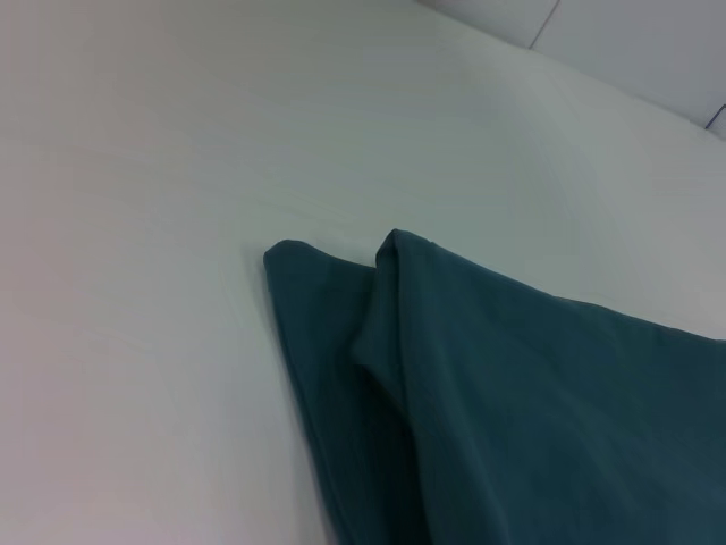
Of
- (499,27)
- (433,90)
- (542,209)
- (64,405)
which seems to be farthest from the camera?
(499,27)

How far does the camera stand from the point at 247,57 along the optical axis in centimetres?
50.9

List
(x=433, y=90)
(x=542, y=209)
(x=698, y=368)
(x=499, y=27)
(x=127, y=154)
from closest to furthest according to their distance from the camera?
(x=127, y=154) → (x=698, y=368) → (x=542, y=209) → (x=433, y=90) → (x=499, y=27)

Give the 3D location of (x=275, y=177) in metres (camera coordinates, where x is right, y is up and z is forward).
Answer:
(-0.046, 0.057, 0.393)

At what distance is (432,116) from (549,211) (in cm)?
13.1

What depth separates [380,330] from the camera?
31.7 centimetres

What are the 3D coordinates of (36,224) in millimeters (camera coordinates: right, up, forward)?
(-128, 21, 280)

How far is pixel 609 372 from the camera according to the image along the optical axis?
390mm

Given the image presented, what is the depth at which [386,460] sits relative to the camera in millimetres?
264

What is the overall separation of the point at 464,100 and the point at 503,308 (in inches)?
13.18

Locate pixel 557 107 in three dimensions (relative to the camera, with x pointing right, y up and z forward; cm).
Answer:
(23.5, 19.9, 81.3)

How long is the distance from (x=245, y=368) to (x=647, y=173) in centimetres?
63.1

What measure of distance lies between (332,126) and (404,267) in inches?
6.09

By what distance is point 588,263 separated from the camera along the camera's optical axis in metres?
0.50

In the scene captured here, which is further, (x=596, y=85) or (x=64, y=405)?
(x=596, y=85)

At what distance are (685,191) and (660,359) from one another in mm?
418

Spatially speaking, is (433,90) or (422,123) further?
(433,90)

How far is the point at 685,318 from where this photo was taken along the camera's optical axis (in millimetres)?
500

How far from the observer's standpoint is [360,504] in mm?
244

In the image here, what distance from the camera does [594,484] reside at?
1.005 ft

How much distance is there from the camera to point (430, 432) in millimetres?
278

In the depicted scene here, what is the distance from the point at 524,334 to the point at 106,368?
8.95 inches

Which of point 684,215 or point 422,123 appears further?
point 684,215
